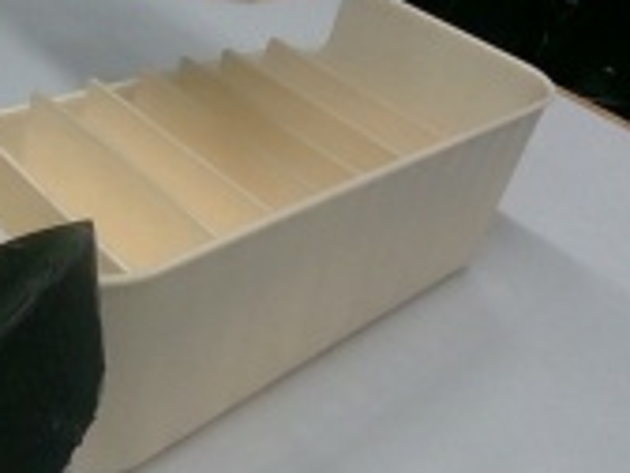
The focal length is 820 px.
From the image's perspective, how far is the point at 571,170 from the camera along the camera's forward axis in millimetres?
474

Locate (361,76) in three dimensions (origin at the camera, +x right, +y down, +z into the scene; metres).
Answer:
(0.023, -0.076, 0.391)

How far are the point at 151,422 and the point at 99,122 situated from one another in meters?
0.150

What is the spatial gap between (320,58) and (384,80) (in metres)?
0.039

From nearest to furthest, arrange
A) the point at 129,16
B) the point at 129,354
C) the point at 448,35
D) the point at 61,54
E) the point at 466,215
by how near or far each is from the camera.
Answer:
the point at 129,354 → the point at 466,215 → the point at 448,35 → the point at 61,54 → the point at 129,16

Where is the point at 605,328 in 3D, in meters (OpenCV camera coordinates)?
(0.129, 0.041, 0.360)

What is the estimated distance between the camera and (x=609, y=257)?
0.408 meters

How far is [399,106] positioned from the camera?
38.1cm

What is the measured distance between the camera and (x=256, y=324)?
0.248m

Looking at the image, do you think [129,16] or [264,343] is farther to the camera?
[129,16]

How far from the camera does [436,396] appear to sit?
1.006ft

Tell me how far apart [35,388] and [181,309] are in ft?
0.436

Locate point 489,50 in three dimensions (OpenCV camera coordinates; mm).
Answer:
(74, -79, 347)

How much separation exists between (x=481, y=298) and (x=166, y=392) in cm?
17.5

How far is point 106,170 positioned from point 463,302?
0.160 meters

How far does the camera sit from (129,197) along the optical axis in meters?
0.295

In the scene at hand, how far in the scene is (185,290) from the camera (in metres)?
0.206

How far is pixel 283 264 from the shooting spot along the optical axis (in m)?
0.235

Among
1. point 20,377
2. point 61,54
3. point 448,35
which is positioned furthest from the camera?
point 61,54

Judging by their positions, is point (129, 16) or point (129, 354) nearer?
point (129, 354)

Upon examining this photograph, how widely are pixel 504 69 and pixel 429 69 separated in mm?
38

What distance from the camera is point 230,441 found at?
272mm

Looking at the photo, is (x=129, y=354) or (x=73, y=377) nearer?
(x=73, y=377)
